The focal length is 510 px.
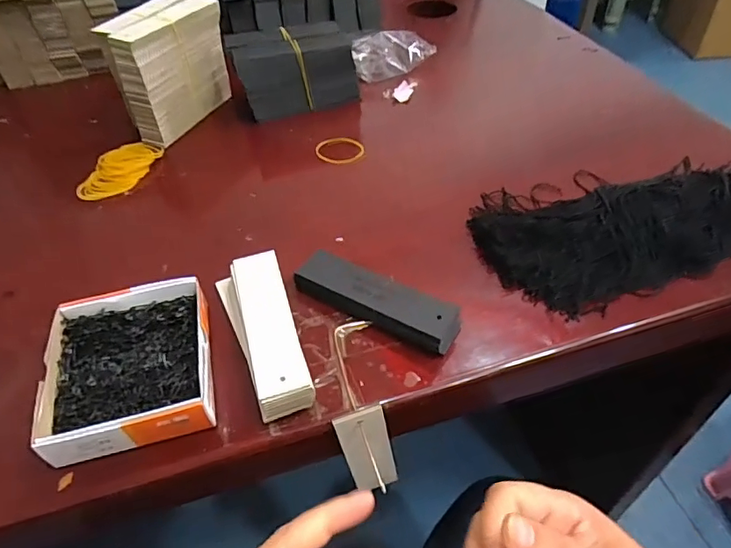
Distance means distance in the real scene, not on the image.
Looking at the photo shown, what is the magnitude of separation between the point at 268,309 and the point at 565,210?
0.257 meters

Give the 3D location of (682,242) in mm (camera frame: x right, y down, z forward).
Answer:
(251, -25, 405)

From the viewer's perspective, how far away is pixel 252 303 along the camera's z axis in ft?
1.180

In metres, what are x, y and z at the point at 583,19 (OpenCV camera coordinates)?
(0.914, -1.065, 2.144)

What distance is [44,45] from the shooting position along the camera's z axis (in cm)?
64.8

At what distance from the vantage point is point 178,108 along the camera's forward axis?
22.04 inches

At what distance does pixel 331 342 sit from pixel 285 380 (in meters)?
0.059

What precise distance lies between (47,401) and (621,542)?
0.334 m

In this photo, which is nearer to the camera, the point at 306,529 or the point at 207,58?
the point at 306,529

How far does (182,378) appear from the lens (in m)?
0.342

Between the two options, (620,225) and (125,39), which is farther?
(125,39)

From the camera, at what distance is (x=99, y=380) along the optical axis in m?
0.337

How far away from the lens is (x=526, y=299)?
393 mm

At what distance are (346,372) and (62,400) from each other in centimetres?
18.3

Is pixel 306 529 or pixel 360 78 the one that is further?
pixel 360 78

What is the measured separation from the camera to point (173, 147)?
0.588 metres

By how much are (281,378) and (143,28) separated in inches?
15.85

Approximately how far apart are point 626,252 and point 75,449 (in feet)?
1.309

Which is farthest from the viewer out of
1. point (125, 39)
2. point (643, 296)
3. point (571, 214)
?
point (125, 39)

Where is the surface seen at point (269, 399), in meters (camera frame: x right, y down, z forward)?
(-0.058, 0.076, 0.311)

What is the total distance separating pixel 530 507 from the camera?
0.841ft

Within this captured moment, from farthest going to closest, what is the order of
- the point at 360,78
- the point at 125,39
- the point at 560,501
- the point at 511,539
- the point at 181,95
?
the point at 360,78 > the point at 181,95 > the point at 125,39 > the point at 560,501 > the point at 511,539

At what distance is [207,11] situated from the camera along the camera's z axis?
0.557 m
